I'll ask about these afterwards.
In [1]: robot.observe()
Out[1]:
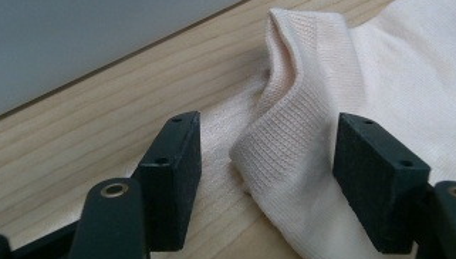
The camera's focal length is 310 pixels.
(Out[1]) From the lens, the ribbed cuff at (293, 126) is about 8.7 centimeters away.
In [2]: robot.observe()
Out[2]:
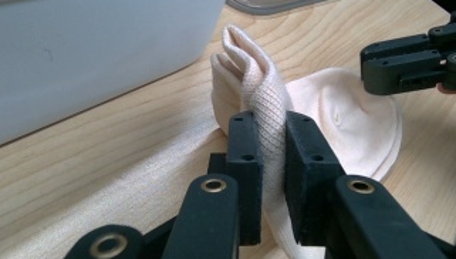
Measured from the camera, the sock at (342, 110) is 20.3 centimeters away.
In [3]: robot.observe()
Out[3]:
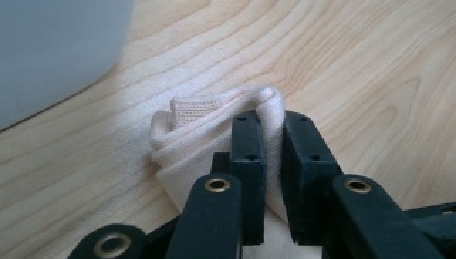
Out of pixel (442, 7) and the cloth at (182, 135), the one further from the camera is pixel (442, 7).
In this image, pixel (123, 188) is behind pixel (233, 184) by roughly 4.2 centimeters.
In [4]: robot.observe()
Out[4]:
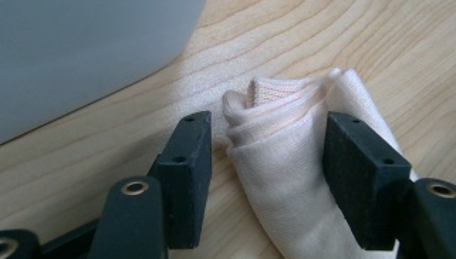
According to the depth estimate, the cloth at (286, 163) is 9.4 centimeters from the camera.
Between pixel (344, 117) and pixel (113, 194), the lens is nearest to pixel (113, 194).
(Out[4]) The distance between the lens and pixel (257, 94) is 10.2 centimeters.
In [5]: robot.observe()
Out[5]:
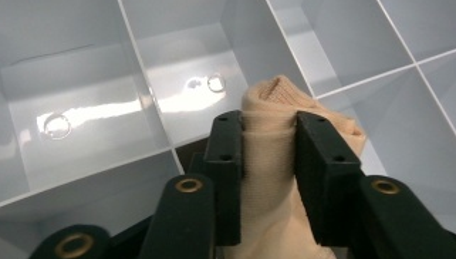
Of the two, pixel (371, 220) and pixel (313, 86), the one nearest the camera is pixel (371, 220).
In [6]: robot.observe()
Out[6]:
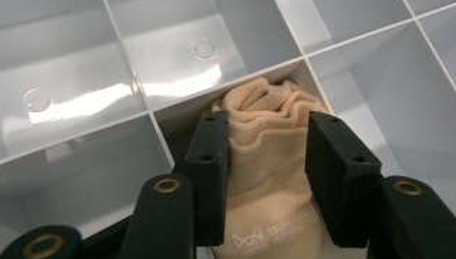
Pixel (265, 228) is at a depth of 12.0 centimeters.
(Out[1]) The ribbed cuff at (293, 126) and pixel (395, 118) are 4.6 centimeters apart.
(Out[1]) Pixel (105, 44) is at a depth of 11.5 centimeters.
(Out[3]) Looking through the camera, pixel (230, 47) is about 16.7 centimeters away.
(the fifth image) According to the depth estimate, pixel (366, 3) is 16.0 centimeters from the camera.
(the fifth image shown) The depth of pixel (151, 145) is 15.8 centimeters.
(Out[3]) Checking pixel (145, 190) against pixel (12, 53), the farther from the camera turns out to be pixel (145, 190).
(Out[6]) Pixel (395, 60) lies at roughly 15.1 centimeters from the camera.
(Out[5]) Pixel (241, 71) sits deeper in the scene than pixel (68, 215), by 4.0 centimeters.
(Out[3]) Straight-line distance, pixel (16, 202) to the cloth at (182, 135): 5.6 centimeters.
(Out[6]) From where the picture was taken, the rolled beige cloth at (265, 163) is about 10.1 centimeters away.
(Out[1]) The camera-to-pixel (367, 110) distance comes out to 10.8 centimeters.
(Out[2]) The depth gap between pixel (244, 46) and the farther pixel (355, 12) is 20.2 centimeters.
